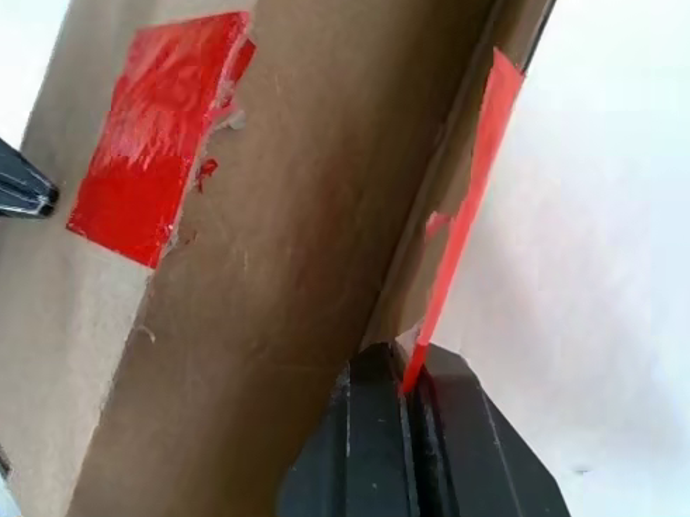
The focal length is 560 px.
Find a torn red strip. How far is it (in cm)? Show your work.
Pixel: (186, 66)
Edges: (109, 249), (204, 19)
Span in pixels = √((204 − 109)² + (249 − 19)²) = 249 px
Physical span ≈ 4.4 cm
Distance from the camera = focal length × physical span / span in pixels = 560 × 4.4 / 249 = 9.9 cm
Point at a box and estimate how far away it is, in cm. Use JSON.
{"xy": [153, 340], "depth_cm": 9.2}
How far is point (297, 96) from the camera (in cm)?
9.9
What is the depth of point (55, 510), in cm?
9.3
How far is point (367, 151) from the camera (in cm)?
11.4
